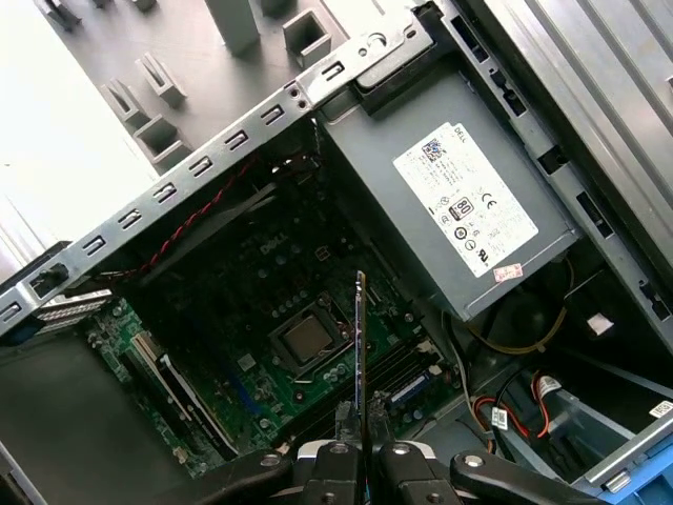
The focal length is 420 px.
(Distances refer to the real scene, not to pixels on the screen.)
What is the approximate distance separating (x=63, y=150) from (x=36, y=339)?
0.567 ft

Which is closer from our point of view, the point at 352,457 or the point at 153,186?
the point at 352,457

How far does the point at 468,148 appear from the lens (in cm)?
22.3

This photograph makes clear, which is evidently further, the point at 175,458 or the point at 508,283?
the point at 175,458

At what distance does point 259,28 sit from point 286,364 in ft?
0.980

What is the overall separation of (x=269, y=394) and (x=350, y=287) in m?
0.117

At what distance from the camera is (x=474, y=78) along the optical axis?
0.217 meters

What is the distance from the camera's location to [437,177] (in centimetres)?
22.3

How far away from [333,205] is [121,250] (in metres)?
0.192

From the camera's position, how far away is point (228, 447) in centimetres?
29.4

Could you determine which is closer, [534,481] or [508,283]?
[534,481]

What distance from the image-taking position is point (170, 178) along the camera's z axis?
206 millimetres

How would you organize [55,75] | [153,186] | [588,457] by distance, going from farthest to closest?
1. [55,75]
2. [588,457]
3. [153,186]

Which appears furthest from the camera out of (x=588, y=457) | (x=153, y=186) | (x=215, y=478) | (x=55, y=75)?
(x=55, y=75)

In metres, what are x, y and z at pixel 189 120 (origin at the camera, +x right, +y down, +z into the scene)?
(-0.129, -0.123, 0.370)

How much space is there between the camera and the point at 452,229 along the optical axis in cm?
22.4

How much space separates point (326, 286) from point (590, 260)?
20.0 cm

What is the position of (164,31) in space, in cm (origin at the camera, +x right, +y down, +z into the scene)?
(-15.2, -20.2, 36.7)

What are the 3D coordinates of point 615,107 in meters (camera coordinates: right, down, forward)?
(0.260, -0.139, 0.381)

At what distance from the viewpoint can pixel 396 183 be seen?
22.3cm

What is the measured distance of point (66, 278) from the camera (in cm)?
20.6

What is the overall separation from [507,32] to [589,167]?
8.0cm

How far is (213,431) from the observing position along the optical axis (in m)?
0.293
